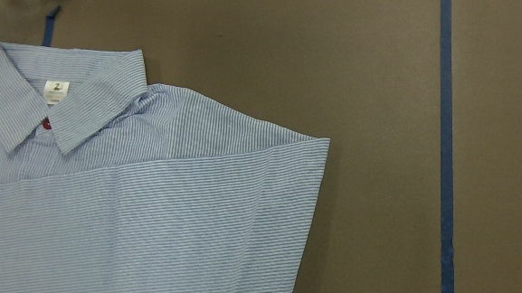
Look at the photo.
**To centre the collar in the frame, would a right or left pan of the camera help?
[A] right
[B] left**
[B]

**Pushed sideways the long way to the frame's border, which border does the collar hit, left or right?
[A] left
[B] right**
[B]

